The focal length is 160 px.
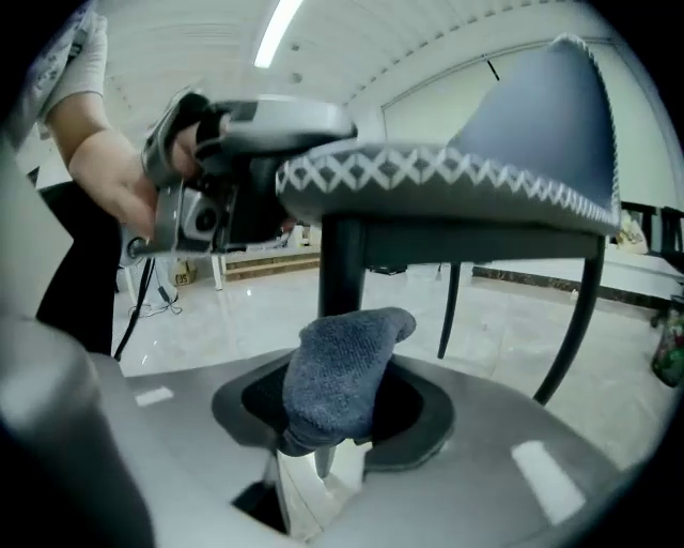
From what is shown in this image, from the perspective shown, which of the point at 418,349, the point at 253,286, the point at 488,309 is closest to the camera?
the point at 418,349

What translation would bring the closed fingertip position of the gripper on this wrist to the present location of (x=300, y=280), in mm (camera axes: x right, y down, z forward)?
(-383, 48, 1451)

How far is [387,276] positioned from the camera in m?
1.595

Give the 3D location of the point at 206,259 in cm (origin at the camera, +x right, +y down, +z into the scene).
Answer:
(-187.5, -15.6, 189.0)

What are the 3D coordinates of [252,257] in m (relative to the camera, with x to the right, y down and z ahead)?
(-1.203, -0.181, 2.056)

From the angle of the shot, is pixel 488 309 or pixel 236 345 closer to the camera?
pixel 236 345

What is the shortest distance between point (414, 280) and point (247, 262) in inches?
76.86

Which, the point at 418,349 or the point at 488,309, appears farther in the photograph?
the point at 488,309

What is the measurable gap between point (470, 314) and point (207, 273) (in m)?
2.786

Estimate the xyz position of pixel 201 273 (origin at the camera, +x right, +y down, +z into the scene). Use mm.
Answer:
(-1907, 39, 1820)

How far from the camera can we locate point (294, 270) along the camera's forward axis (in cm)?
212.9

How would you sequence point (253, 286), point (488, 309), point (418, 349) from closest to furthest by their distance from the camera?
point (418, 349) < point (488, 309) < point (253, 286)

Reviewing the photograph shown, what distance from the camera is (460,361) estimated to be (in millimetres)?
399

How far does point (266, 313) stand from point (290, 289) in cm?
43.2

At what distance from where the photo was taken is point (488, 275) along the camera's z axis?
126.6 centimetres

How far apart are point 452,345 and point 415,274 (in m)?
0.946

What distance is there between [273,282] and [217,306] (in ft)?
2.124

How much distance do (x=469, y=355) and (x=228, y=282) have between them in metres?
2.069

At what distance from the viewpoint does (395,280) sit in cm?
140.7

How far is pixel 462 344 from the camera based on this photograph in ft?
1.562

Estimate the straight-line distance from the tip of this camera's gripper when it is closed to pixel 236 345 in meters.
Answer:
0.663

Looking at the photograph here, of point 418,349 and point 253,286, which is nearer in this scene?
point 418,349

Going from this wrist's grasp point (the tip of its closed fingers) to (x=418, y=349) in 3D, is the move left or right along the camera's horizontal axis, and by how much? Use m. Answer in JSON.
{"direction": "right", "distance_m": 0.275}

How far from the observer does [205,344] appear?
0.543m

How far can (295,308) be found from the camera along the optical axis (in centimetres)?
91.8

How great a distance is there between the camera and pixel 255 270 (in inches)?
70.47
